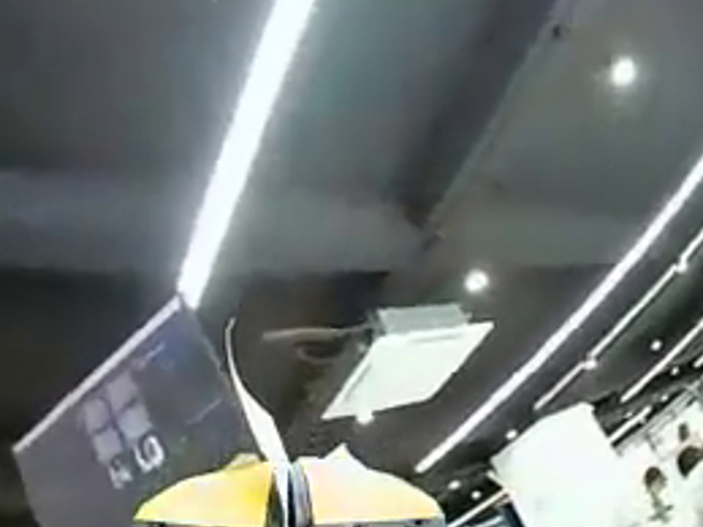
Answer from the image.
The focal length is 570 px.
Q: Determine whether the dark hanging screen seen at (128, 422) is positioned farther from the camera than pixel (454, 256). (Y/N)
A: N
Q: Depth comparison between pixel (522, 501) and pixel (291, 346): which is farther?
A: Pixel (522, 501)
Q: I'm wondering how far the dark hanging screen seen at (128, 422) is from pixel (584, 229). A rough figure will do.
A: Around 362 centimeters
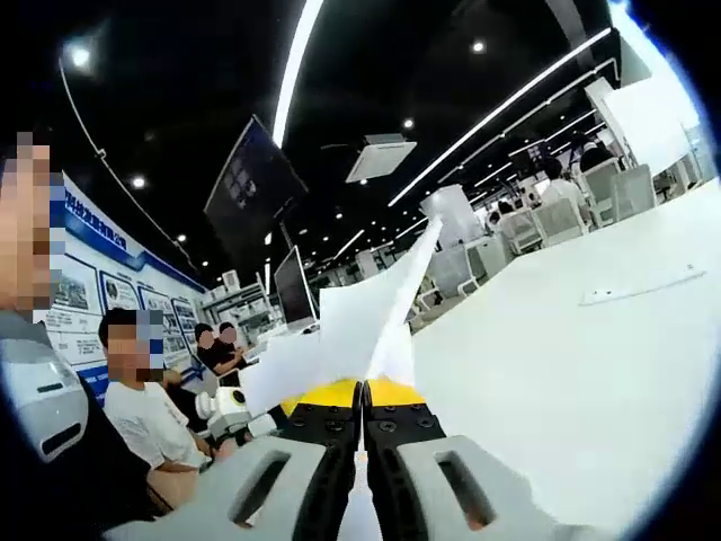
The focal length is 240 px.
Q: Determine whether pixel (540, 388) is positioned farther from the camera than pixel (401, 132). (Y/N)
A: N
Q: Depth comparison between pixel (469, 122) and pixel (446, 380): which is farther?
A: Pixel (469, 122)
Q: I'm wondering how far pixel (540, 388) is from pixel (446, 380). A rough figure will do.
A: Around 17 centimeters
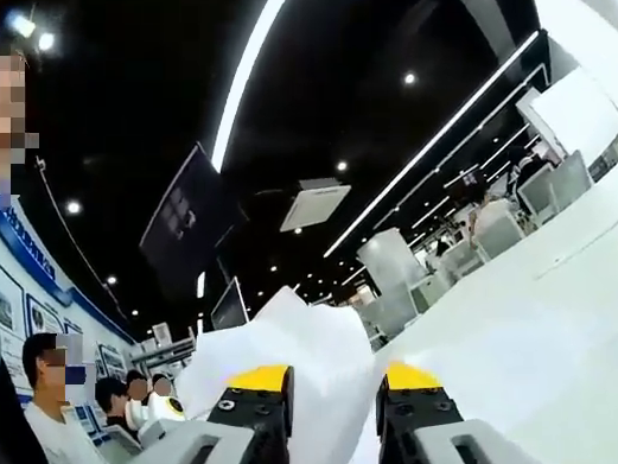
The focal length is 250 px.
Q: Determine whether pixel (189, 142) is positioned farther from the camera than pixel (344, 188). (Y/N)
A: N
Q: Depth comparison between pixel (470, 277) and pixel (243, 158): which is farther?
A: Pixel (243, 158)
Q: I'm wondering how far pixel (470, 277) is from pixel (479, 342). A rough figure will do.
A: Around 72 centimeters
